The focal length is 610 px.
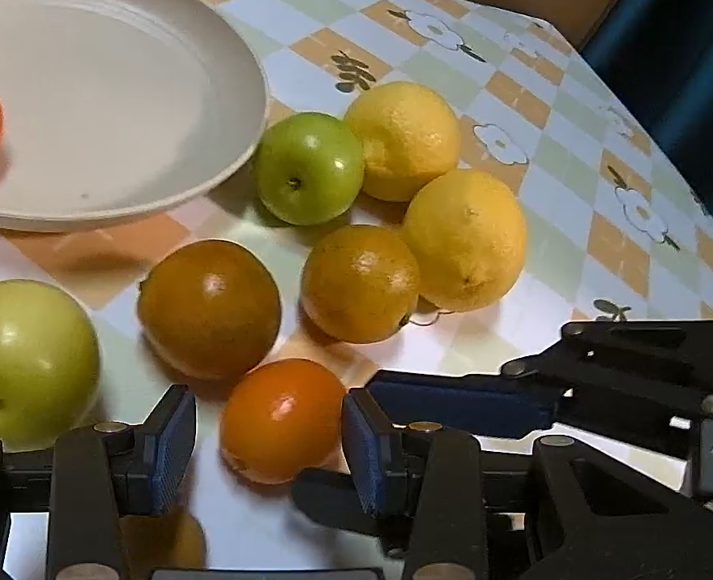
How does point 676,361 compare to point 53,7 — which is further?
point 53,7

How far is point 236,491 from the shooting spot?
0.589 ft

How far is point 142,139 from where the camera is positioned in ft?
0.80

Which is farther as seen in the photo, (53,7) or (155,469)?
(53,7)

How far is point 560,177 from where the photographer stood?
399mm

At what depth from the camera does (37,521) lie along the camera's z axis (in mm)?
143

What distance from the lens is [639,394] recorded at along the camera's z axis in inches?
6.06

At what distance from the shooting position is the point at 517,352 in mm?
275

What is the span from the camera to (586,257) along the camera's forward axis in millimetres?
352

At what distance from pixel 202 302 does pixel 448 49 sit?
0.36 metres

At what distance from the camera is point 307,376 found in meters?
0.17

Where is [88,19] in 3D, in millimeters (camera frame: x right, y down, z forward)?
(-136, -141, 271)

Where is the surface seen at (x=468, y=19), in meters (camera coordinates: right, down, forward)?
(0.112, -0.250, 0.523)

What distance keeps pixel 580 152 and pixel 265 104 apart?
0.29m

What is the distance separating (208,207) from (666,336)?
0.595ft

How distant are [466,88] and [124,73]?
0.25 metres

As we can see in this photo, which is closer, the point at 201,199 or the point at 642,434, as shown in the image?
the point at 642,434

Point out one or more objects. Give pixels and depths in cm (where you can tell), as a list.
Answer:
- dark orange (209,307): 17.2 cm
- plate (134,204)
- small orange (282,421): 16.2 cm
